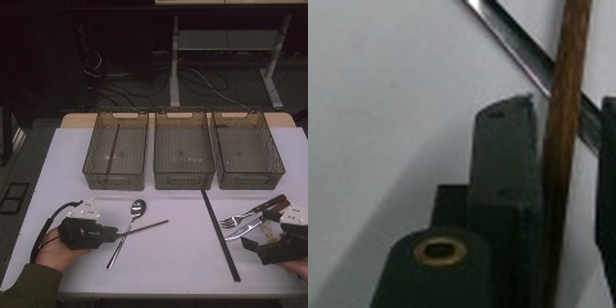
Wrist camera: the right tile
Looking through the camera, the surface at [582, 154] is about 0.11 metres away.
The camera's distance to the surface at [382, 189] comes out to 0.12 metres.
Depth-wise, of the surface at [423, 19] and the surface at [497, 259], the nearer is the surface at [497, 259].
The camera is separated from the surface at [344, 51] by 0.13 metres.
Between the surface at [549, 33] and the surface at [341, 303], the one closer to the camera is the surface at [341, 303].
